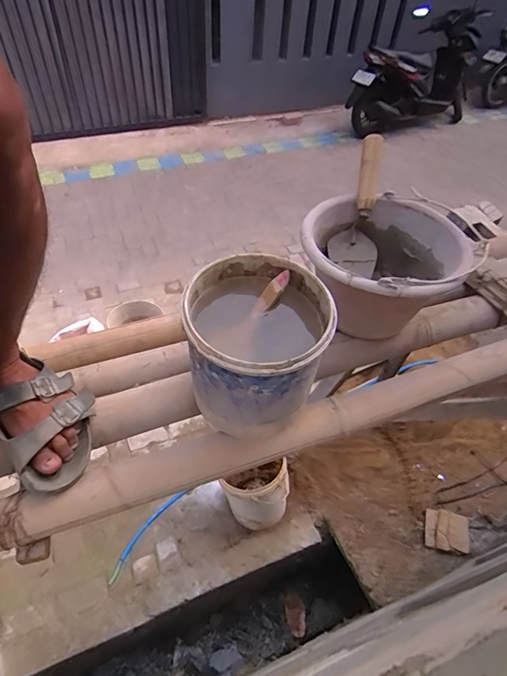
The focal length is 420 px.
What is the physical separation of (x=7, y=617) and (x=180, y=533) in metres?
0.69

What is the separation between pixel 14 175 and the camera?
1.027 feet

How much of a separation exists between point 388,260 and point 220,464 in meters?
0.45

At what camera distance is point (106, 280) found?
105.60 inches

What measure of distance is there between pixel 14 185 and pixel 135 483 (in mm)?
392

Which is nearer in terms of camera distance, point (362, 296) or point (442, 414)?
point (362, 296)

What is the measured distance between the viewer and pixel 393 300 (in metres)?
0.56

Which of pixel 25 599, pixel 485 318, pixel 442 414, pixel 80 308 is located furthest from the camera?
pixel 80 308

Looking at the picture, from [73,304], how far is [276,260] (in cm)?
226.3

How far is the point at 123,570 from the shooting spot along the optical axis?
5.704 feet

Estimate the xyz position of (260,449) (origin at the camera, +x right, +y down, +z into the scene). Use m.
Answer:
(0.009, 0.156, 0.596)

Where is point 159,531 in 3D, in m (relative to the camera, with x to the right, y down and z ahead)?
(-0.407, 0.839, 1.840)

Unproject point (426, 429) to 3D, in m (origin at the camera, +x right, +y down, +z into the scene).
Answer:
(0.794, 0.421, 1.942)

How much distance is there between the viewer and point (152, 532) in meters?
1.83

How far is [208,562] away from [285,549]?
1.063ft

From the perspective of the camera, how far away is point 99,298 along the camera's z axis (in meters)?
2.59

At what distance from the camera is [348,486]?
1.92 meters

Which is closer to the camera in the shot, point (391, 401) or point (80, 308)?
point (391, 401)

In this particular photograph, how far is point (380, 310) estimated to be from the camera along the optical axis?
573mm

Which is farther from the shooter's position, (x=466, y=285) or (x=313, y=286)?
(x=466, y=285)

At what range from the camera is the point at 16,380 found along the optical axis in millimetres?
558

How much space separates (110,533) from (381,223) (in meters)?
1.74

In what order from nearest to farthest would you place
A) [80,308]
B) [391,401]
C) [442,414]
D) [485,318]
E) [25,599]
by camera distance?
[391,401], [485,318], [442,414], [25,599], [80,308]
